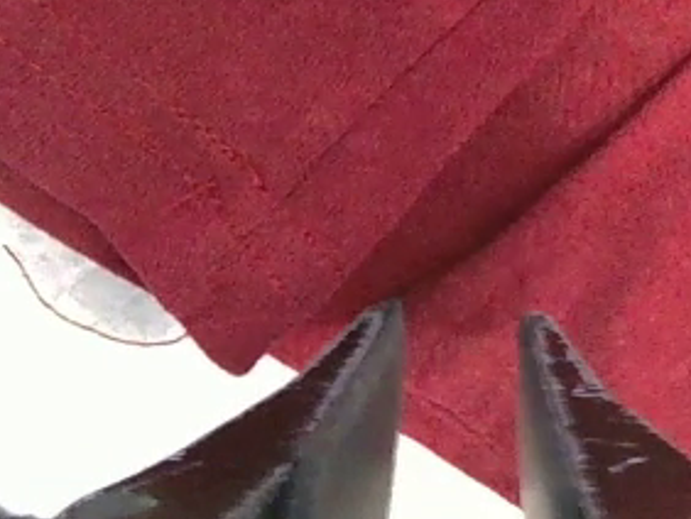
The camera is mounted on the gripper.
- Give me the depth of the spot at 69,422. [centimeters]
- 16.7 cm.
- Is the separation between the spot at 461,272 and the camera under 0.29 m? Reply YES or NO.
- YES.
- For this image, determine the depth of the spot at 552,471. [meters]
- 0.089 m.
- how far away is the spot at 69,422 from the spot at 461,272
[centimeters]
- 6.9 cm.
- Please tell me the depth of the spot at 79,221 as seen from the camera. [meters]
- 0.145 m.
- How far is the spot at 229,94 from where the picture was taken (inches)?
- 5.4 in.
